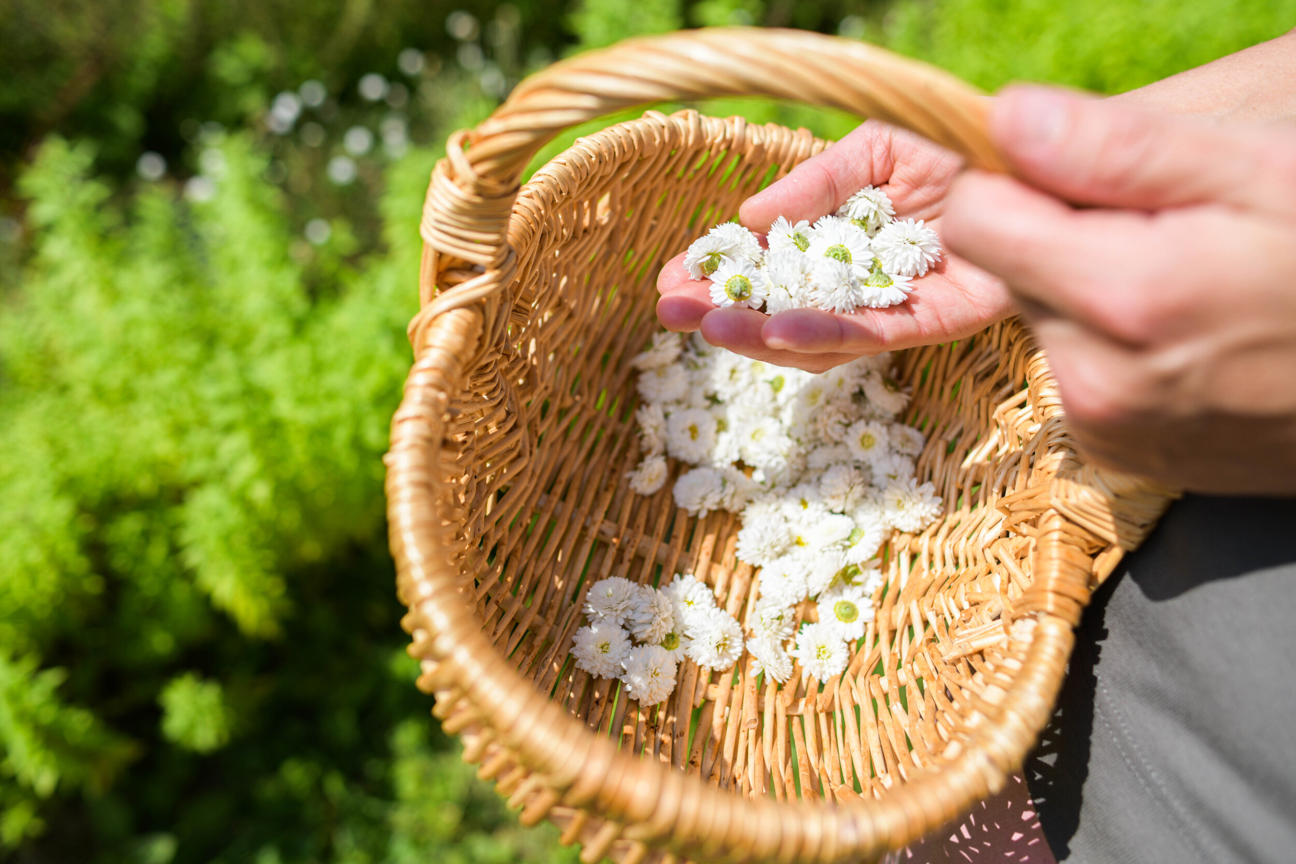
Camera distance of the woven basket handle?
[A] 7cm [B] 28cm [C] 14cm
B
